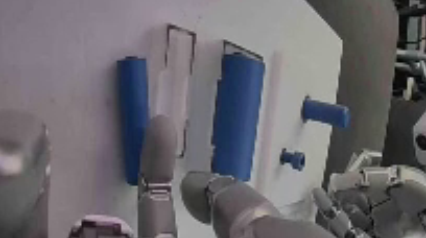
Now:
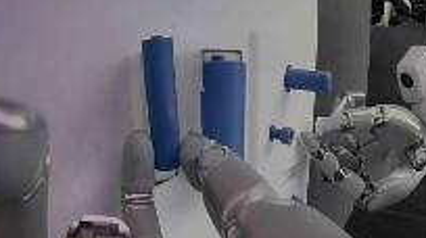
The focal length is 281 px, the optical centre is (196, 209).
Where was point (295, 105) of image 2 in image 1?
[310, 136]
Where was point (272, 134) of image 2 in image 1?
[283, 158]
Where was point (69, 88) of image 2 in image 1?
[89, 36]
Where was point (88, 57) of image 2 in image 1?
[112, 14]
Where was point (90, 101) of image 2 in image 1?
[107, 56]
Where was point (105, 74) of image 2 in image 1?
[126, 36]
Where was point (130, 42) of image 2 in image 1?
[155, 16]
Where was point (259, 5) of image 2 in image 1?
[285, 28]
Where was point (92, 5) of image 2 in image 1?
out of view
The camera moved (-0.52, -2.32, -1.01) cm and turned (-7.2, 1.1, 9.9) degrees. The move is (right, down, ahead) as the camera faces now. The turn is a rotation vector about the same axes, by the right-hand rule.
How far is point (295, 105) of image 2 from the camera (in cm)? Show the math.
Match in image 1: (310, 136)
Lens distortion: too large to triangulate
Depth by eye: about 27.5 cm
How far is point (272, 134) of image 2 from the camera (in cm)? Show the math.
Match in image 1: (283, 158)
Lens distortion: too large to triangulate
Depth by eye: about 23.8 cm
